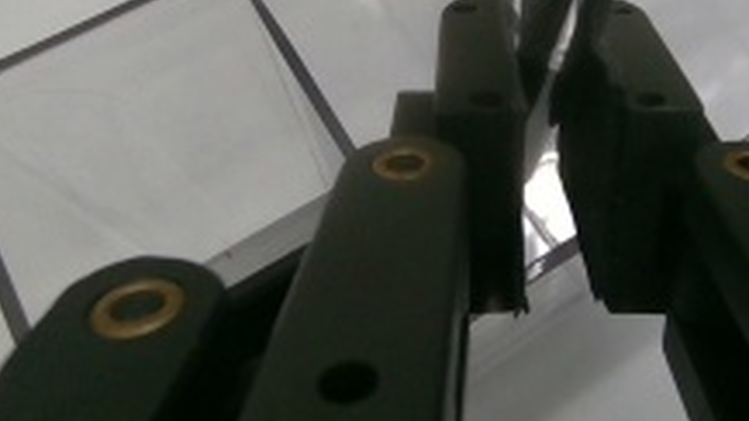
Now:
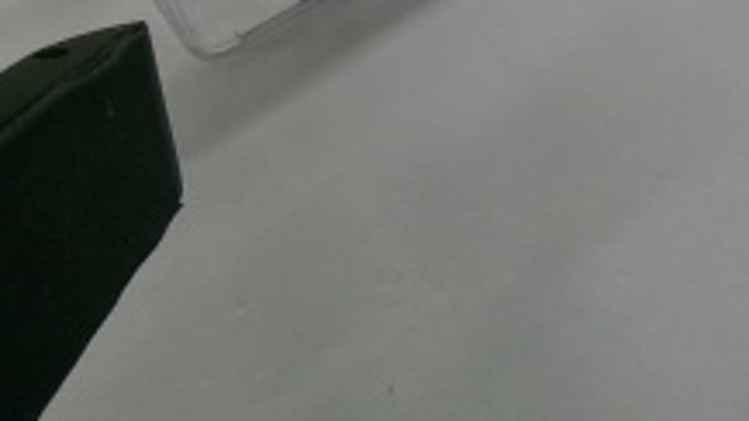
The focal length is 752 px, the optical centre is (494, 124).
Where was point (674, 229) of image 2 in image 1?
out of view
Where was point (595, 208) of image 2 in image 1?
out of view
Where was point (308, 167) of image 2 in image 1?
out of view
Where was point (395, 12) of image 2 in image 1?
[521, 417]
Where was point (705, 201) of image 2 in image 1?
out of view
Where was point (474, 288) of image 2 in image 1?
out of view
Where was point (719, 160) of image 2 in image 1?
out of view
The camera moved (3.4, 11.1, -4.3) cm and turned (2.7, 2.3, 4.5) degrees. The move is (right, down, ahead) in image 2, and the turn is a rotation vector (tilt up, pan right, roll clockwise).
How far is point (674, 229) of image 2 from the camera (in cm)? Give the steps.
Same point in image 1: out of view, so can't triangulate
Depth by eye ≈ 19.3 cm
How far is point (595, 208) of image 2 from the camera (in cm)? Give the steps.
Same point in image 1: out of view, so can't triangulate
Depth by eye ≈ 19.5 cm
